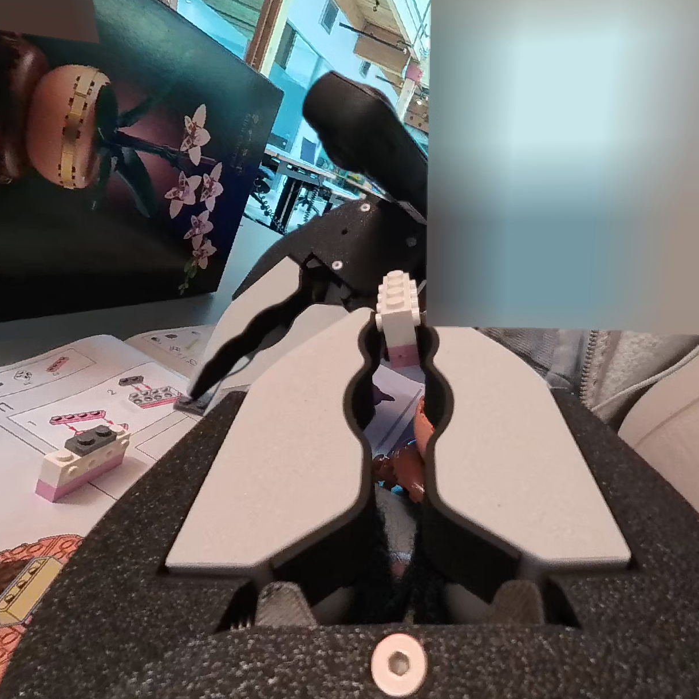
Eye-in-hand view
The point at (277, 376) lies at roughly 102 millimetres from the camera.
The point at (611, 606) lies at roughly 55 millimetres from the camera.
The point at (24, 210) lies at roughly 256 millimetres from the camera.
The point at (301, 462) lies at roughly 81 millimetres from the camera.
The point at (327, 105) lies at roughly 188 millimetres from the camera.
